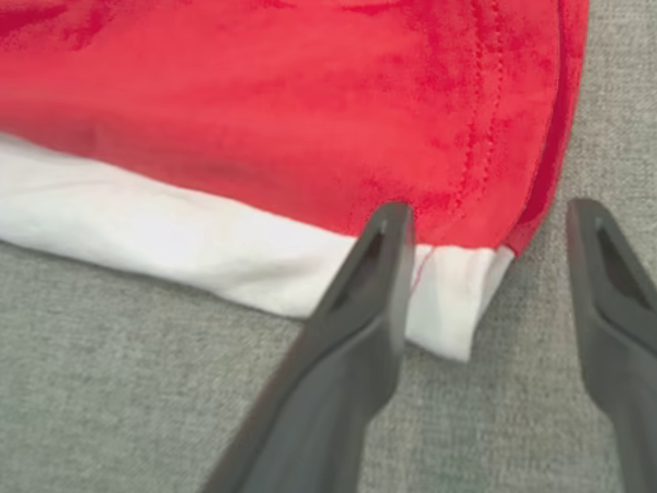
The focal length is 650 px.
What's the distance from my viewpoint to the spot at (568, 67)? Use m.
roughly 0.124 m
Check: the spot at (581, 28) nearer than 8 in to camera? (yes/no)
yes
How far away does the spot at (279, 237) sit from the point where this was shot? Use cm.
roughly 13.6 cm
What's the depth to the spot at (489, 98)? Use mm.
roughly 126 mm
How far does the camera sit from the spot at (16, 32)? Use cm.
roughly 18.8 cm
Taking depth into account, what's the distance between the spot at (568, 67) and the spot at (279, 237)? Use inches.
roughly 2.7 in
